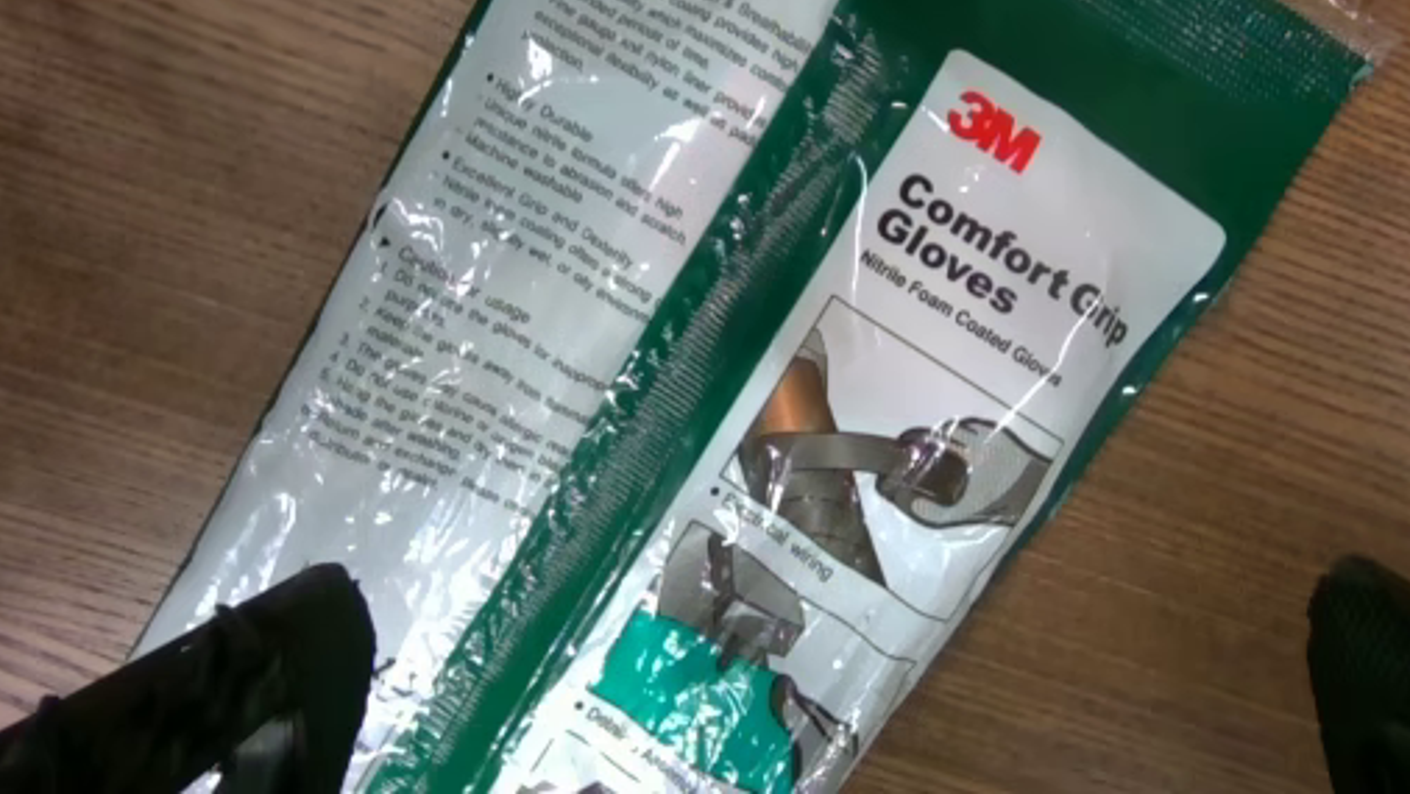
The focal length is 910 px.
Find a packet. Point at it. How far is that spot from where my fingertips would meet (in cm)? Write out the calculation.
Where the fingertips would meet: pixel (831, 615), depth ≈ 9.5 cm
Packet: pixel (868, 129), depth ≈ 15.4 cm
Forward = object depth − fingertip depth = 15.4 − 9.5 = 5.9 cm
Right of the fingertips ≈ 0.6 cm
Down from the fingertips ≈ -6.2 cm
Straight-line distance = √(forward² + right² + down²) = √(5.9² + 0.6² + (-6.2)²) = 8.6 cm
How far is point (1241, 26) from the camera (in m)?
0.159
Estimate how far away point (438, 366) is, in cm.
15.8
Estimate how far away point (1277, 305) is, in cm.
17.3
